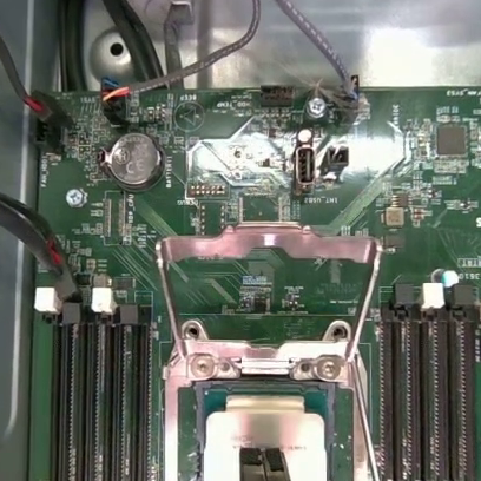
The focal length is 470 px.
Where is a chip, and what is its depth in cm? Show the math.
Pixel: (449, 134)
Opposite edges: (436, 140), (466, 140)
Apparent size = 466 − 436 = 30 px
Real size ≈ 1.1 cm
Distance from the camera = focal length × real size ÷ apparent size = 470 × 1.1 ÷ 30 = 17.2 cm
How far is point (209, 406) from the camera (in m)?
0.172
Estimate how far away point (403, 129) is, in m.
0.181
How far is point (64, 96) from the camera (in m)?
0.188
